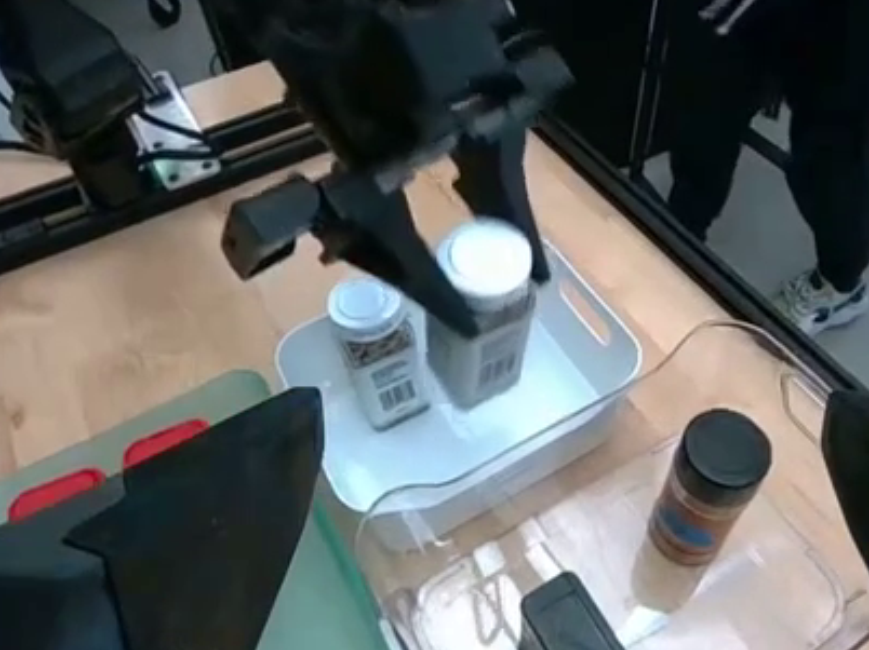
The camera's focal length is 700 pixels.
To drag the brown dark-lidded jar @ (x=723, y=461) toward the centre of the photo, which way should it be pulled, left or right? Left.
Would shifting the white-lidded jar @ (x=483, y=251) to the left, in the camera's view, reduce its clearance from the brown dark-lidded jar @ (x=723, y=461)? No.
